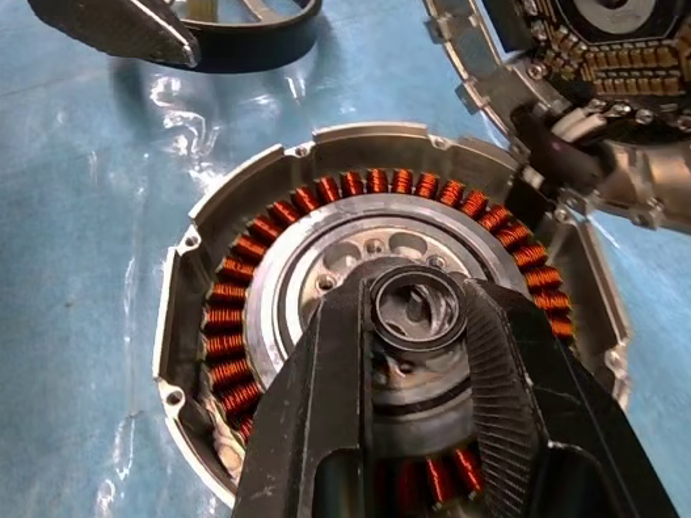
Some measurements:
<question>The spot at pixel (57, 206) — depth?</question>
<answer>~16.3 centimeters</answer>
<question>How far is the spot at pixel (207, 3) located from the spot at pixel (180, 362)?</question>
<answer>~12.1 centimeters</answer>
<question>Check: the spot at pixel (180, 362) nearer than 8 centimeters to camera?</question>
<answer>no</answer>
